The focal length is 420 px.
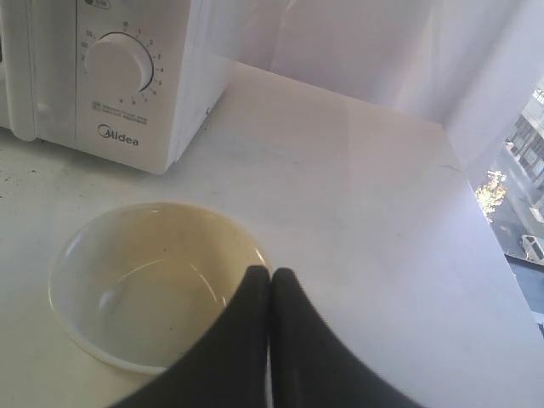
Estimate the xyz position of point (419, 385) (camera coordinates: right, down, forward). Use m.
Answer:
(0.102, 0.136, 0.289)

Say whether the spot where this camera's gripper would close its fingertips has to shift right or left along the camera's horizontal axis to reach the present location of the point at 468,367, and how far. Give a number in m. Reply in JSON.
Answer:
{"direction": "right", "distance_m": 0.147}

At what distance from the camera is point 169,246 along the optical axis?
0.972 ft

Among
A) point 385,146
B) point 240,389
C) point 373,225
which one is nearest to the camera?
point 240,389

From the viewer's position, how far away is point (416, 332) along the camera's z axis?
1.073ft

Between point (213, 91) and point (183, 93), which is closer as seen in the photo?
point (183, 93)

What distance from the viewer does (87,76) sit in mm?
325

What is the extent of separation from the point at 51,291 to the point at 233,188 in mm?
220

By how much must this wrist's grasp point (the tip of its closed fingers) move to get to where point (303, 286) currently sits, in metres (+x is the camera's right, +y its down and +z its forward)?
(0.027, 0.048, 0.215)

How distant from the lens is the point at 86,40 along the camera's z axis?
310 mm

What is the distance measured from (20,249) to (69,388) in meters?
0.112

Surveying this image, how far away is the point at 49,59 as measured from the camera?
31.5 centimetres

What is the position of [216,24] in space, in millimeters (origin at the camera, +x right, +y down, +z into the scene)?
(-51, -151, 391)

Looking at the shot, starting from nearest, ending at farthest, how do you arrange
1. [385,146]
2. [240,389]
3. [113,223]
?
[240,389] → [113,223] → [385,146]

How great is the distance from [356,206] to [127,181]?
23.2 centimetres

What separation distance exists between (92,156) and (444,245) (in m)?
0.359

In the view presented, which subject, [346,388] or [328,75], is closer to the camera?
[346,388]

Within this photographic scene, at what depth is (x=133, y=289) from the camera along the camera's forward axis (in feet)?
0.939

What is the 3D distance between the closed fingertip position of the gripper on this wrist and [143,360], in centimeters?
16.6

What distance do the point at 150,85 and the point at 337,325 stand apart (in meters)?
0.230

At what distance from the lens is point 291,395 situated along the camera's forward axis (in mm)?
62

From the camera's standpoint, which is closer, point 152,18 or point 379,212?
point 152,18

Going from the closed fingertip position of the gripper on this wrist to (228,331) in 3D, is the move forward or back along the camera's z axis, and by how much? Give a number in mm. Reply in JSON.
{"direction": "back", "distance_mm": 39}

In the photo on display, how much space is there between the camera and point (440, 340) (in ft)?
1.072

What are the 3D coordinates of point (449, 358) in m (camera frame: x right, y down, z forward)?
(0.133, 0.128, 0.315)

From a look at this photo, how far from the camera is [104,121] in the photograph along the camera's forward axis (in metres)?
0.347

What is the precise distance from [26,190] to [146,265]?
0.417 feet
